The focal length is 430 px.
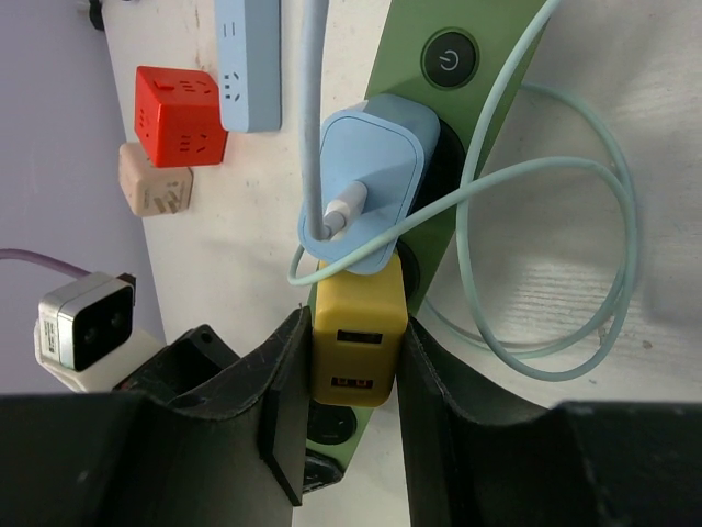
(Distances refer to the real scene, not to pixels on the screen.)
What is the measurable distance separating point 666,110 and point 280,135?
23.7 centimetres

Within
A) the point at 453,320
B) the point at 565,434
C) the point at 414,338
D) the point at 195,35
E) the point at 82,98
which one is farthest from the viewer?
the point at 82,98

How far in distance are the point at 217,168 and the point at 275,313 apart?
5.79 inches

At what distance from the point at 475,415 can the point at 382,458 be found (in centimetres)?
25.1

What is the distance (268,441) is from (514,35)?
0.121 meters

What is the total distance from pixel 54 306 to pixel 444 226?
19.6 centimetres

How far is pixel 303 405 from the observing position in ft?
0.409

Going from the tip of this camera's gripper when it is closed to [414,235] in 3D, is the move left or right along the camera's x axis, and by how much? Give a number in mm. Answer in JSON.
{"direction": "right", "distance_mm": 21}

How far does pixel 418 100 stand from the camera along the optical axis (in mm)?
133

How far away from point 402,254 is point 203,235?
1.167ft

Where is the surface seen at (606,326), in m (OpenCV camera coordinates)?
(0.095, 0.022, 0.165)

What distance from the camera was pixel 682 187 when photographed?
13.7cm

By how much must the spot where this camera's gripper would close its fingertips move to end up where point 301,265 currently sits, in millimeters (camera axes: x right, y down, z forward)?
(-42, -22, 173)

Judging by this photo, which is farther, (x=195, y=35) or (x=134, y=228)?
(x=134, y=228)

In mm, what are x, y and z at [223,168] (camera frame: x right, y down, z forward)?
(-124, -92, 391)

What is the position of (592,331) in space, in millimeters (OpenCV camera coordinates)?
(92, 24, 169)

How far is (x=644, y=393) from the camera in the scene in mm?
158

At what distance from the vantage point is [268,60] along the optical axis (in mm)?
281

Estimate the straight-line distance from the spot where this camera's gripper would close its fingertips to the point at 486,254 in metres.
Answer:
0.081

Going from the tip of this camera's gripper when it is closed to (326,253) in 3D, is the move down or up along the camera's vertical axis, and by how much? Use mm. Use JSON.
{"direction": "up", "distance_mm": 23}

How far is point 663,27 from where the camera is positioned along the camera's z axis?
0.437 ft

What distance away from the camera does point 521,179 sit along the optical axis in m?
0.178

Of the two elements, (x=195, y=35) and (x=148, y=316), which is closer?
(x=195, y=35)

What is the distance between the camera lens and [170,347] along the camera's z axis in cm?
26.6

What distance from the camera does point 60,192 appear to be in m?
0.598

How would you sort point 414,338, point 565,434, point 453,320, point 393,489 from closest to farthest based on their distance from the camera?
1. point 565,434
2. point 414,338
3. point 453,320
4. point 393,489

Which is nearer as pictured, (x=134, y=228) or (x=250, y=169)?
(x=250, y=169)
